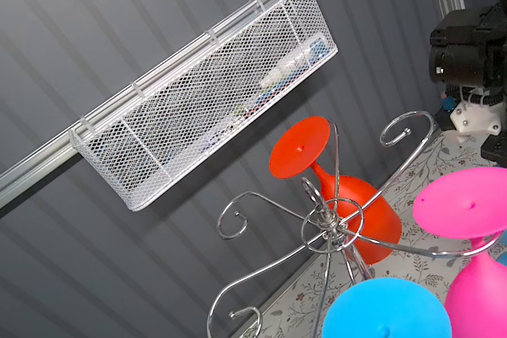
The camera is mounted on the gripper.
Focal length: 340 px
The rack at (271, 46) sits 20.3 inches from the camera.
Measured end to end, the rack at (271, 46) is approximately 15.0 inches.
